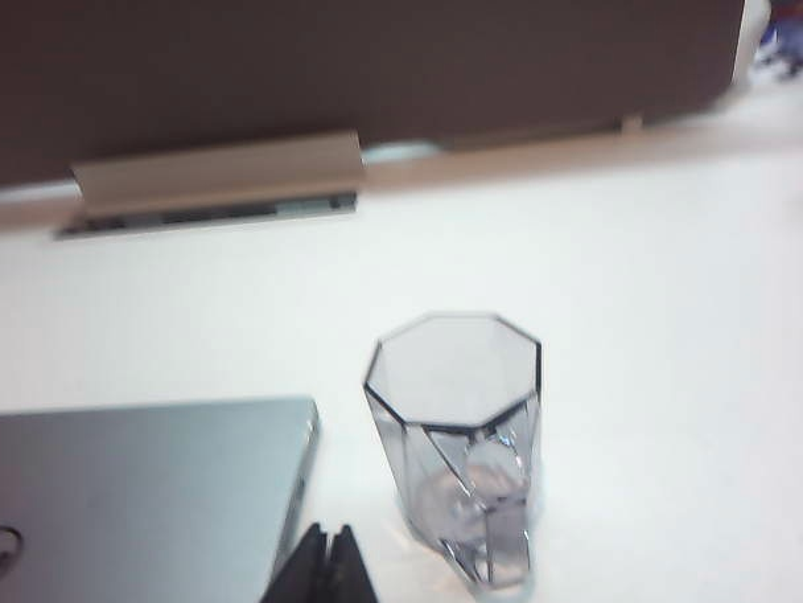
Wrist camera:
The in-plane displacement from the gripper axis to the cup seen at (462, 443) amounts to 1.4 inches right and 3.3 inches down.
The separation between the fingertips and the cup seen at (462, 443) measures 5.7 inches.
